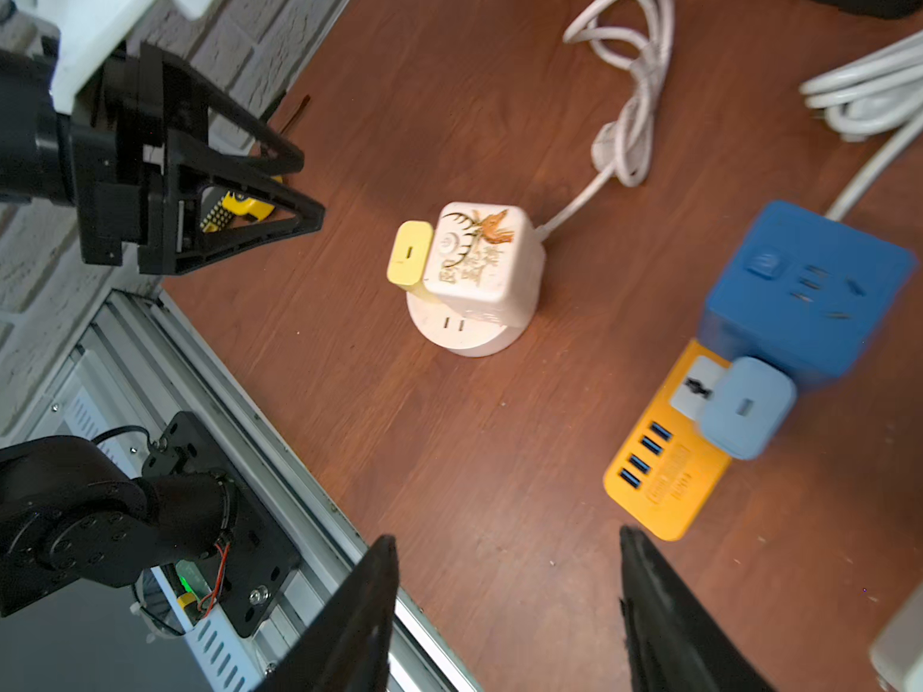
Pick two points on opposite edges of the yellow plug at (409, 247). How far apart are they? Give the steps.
Real span ≈ 4.6 cm
Endpoints: (408, 221), (413, 293)
Span in pixels = √((413 - 408)² + (293 - 221)²) = 72 px
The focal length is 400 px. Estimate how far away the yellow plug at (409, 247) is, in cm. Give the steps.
Distance = focal length × real span / span in pixels = 400 × 4.6 / 72 = 25.6 cm
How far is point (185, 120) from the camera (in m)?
0.211
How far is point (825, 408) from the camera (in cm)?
23.7
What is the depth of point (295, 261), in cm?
39.1
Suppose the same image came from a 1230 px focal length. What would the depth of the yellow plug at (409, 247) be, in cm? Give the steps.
Distance = focal length × real span / span in pixels = 1230 × 4.6 / 72 = 78.6 cm
